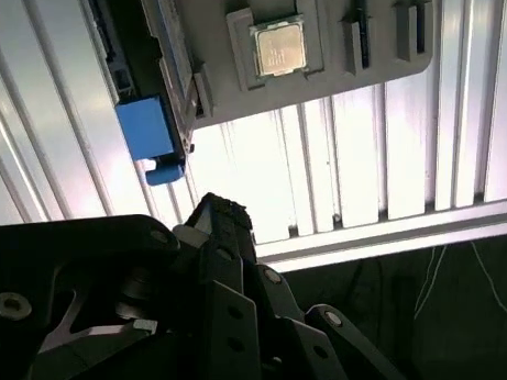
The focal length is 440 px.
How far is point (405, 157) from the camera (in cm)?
36.1
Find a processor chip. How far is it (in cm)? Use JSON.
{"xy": [278, 40], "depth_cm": 30.0}
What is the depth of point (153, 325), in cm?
10.7
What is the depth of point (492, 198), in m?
0.38
